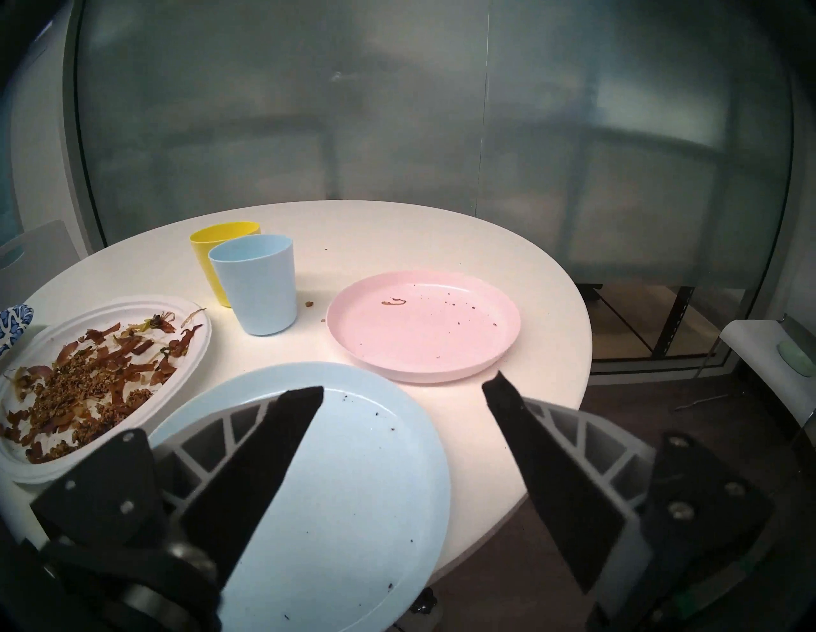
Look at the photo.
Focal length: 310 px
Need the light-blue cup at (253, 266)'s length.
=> approx. 103 millimetres
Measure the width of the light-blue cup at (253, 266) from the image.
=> approx. 63 millimetres
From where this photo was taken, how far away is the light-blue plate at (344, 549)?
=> approx. 139 millimetres
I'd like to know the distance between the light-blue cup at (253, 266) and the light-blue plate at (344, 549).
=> approx. 214 millimetres
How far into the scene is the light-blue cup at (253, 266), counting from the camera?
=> approx. 251 millimetres
